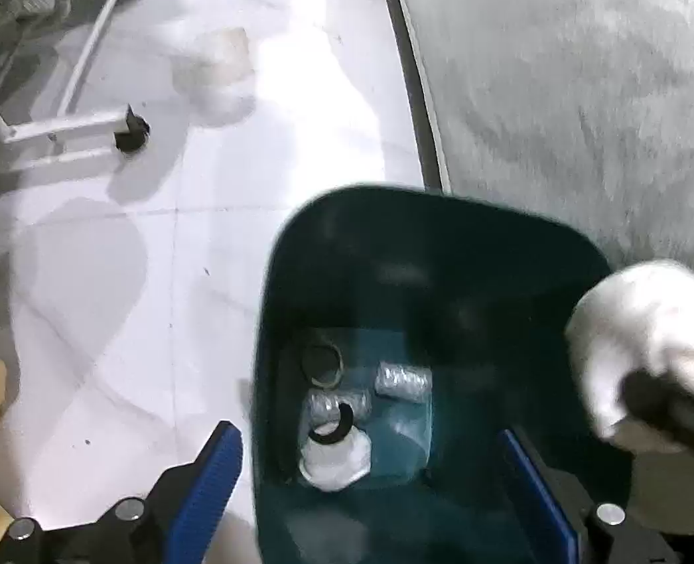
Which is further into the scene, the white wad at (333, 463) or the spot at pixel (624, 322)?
the white wad at (333, 463)
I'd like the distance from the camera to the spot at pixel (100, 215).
17.7 in
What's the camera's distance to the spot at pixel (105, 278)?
16.9 in
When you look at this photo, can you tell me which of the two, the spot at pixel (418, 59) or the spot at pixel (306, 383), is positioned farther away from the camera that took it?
the spot at pixel (418, 59)
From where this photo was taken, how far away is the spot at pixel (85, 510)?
13.6 in
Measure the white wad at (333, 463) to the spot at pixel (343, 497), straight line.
1.6 in
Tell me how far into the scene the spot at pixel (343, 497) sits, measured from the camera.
15.2 in
